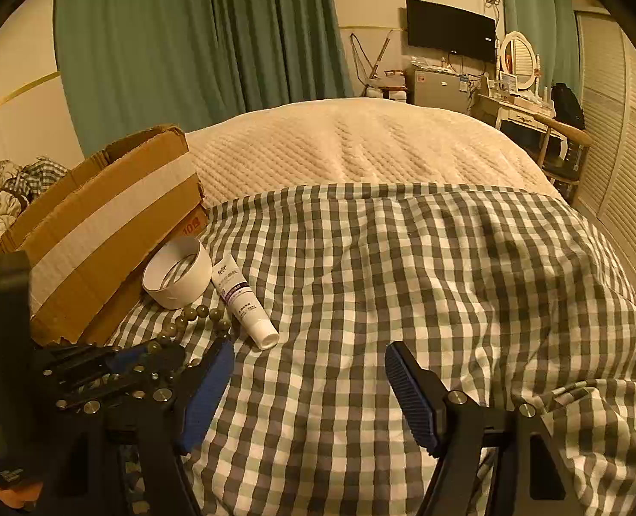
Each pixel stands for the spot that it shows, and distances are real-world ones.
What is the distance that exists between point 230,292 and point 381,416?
0.172 m

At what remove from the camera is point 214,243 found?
0.986 ft

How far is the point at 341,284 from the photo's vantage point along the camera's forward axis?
0.238 metres

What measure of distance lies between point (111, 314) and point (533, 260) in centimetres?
40.7

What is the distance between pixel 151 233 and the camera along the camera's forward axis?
0.249 meters

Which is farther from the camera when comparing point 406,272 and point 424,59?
point 424,59

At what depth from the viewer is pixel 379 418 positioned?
0.157m

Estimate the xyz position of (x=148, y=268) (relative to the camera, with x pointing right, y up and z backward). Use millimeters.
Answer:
(-190, -10, -253)

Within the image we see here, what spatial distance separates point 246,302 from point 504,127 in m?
2.106

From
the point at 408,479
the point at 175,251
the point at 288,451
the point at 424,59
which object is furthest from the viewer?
the point at 424,59

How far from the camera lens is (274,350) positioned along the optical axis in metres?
0.204

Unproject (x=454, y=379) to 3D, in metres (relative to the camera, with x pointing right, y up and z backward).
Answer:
(0.102, -0.088, -0.162)

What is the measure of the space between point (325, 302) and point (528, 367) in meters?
0.182

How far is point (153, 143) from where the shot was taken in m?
0.227

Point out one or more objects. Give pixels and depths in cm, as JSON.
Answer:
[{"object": "bedspread", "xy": [397, 260], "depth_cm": 22.0}, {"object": "cardboard box", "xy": [97, 231], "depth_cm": 18.2}]

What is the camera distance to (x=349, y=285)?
0.235 m

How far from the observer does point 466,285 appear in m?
0.202

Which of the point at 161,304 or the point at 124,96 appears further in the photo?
the point at 124,96
